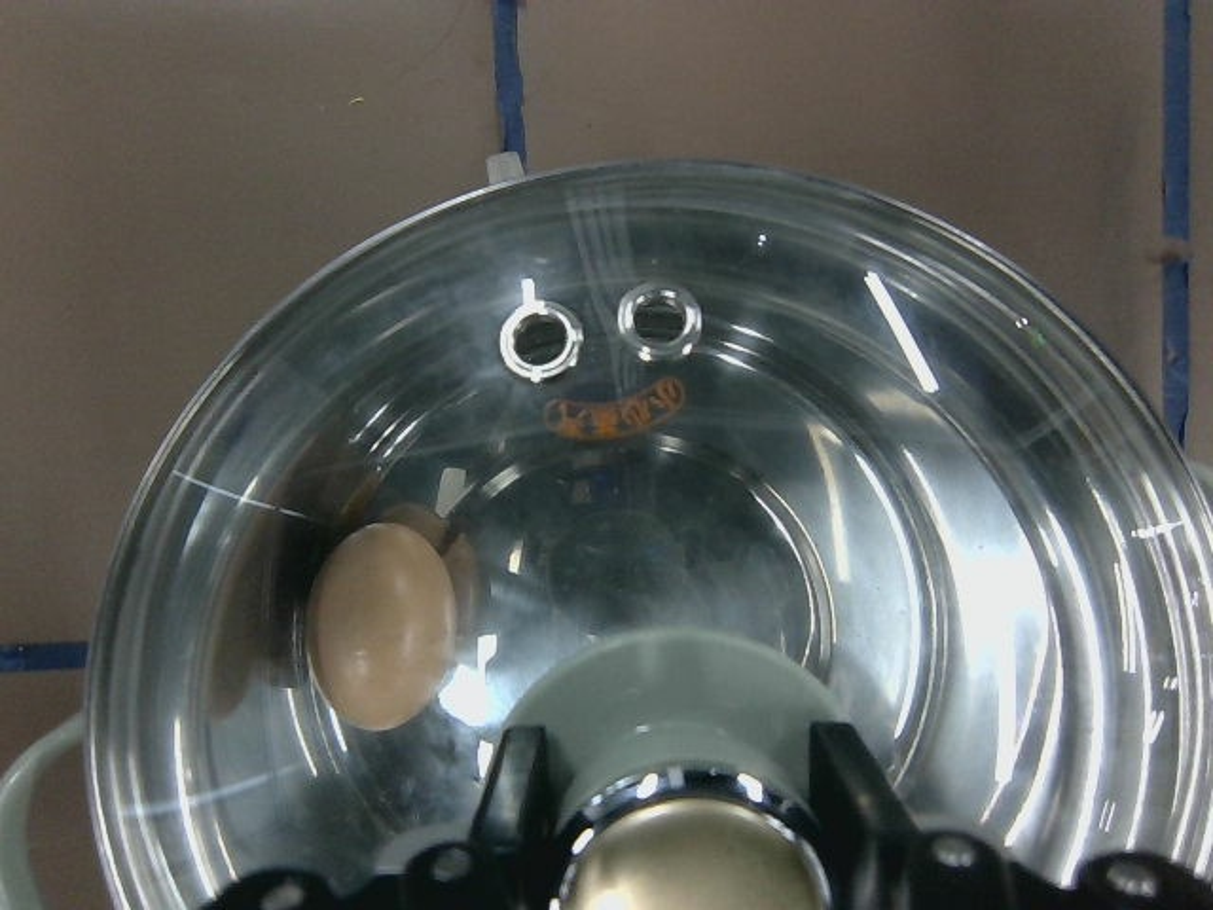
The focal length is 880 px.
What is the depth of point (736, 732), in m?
0.145
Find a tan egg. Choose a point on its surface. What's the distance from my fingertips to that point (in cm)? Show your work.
Where the fingertips would meet: at (677, 778), depth ≈ 16.0 cm
Tan egg: at (381, 611), depth ≈ 24.1 cm
Ahead = object depth − fingertip depth = 24.1 − 16.0 = 8.1 cm
Right of the fingertips ≈ -7.6 cm
Down from the fingertips ≈ -1.6 cm
Distance = √(ahead² + right² + down²) = √(8.1² + (-7.6)² + (-1.6)²) = 11.2 cm
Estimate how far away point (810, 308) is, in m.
0.206
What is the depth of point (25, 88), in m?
0.301
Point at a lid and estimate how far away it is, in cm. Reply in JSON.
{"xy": [696, 313], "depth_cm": 21.9}
